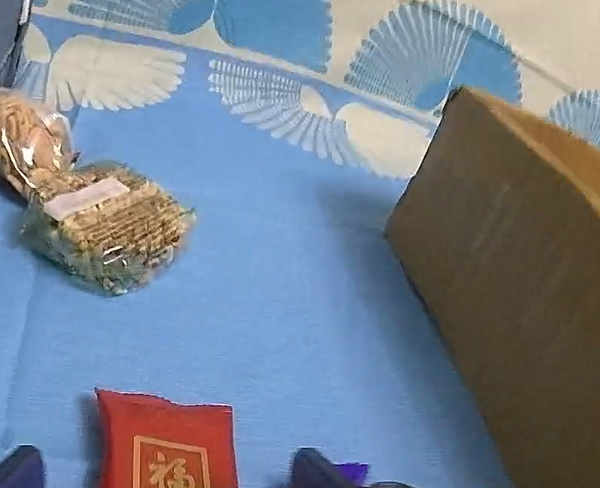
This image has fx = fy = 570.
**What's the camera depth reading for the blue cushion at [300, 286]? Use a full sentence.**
Relative to the camera, the blue cushion at [300, 286] sits at a depth of 0.330 m.

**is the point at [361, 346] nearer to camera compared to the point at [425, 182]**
Yes

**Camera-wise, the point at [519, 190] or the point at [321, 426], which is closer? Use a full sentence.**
Comparing the point at [519, 190] and the point at [321, 426], the smaller distance from the camera belongs to the point at [321, 426].

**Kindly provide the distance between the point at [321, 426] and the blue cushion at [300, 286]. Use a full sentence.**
From the point at [321, 426] to the blue cushion at [300, 286] it is 0.104 m.

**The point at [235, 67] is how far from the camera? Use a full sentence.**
The point at [235, 67] appears at a camera distance of 0.572 m.

